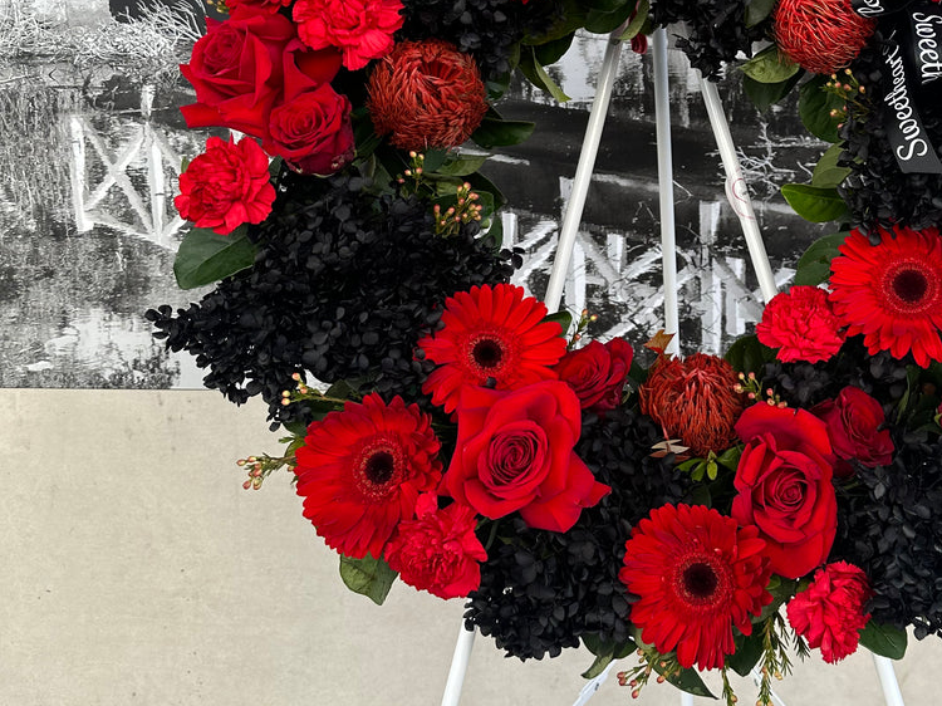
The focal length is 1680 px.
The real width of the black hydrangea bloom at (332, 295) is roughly 210 mm.
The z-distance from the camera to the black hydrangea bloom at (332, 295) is 1086 mm.
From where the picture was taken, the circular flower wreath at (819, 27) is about 1065 mm away.
